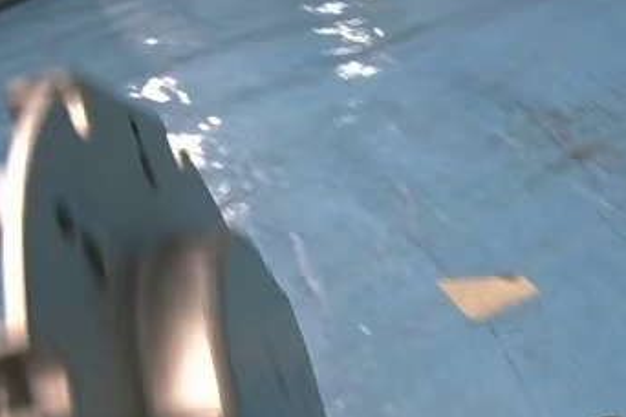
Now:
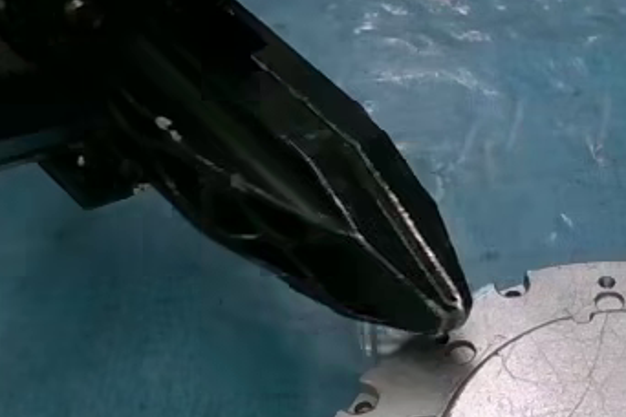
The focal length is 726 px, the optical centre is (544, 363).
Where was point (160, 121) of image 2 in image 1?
out of view
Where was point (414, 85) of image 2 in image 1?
hidden
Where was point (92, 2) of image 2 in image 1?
out of view
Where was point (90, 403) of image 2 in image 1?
out of view
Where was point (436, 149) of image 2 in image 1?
hidden
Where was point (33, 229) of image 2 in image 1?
out of view
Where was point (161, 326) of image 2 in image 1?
out of view
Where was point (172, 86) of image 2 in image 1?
out of view
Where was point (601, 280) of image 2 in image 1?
out of view
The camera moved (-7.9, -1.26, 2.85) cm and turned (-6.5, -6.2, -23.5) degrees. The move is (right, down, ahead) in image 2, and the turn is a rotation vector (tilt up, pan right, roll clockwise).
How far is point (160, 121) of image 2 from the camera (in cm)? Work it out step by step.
In image 1: out of view, so can't triangulate
Depth ≈ 11.1 cm
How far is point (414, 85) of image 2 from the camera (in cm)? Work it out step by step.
In image 1: hidden, so can't triangulate
Depth ≈ 24.2 cm
